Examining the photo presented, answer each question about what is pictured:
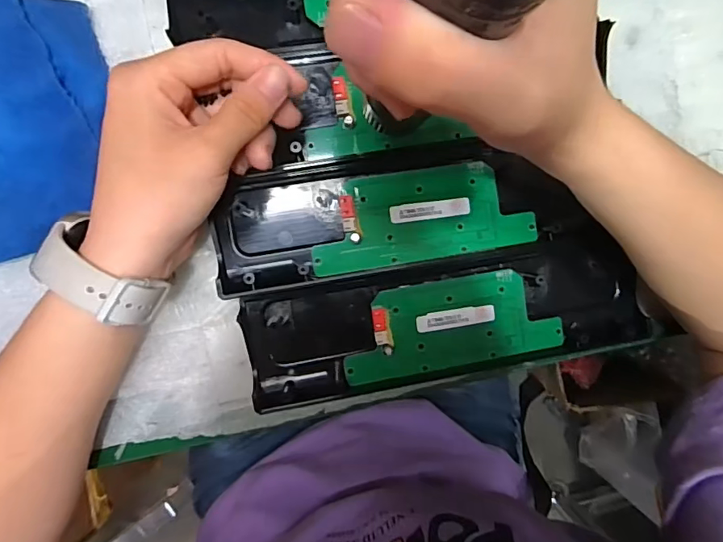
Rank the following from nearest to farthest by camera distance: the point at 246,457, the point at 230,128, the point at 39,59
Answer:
the point at 230,128 → the point at 39,59 → the point at 246,457

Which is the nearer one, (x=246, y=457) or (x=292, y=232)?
(x=292, y=232)

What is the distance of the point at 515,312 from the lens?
294mm

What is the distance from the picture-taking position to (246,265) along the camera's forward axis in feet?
0.96

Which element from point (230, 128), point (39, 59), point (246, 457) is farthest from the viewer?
point (246, 457)

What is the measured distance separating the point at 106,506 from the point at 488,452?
0.70m

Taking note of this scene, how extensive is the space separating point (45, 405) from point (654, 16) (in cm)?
41.4

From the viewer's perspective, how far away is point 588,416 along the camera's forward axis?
1.04 meters

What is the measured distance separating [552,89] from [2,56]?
0.30m

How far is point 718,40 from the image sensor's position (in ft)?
0.99

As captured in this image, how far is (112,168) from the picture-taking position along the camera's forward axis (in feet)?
0.71

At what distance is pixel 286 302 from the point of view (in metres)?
0.30

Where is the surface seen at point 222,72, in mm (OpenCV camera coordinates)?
(-65, -94, 234)

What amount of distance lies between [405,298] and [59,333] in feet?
0.58

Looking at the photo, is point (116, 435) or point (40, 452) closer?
point (40, 452)

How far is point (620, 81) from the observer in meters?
0.30

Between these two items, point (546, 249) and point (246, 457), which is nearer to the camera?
point (546, 249)

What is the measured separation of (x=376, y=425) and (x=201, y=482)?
0.20m

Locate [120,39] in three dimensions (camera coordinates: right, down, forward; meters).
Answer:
(-0.138, -0.133, 0.289)

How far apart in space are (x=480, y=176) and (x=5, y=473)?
288mm

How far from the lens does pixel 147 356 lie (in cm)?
29.2

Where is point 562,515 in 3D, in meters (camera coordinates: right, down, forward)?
(0.433, 0.528, 1.008)

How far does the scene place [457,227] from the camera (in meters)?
0.29
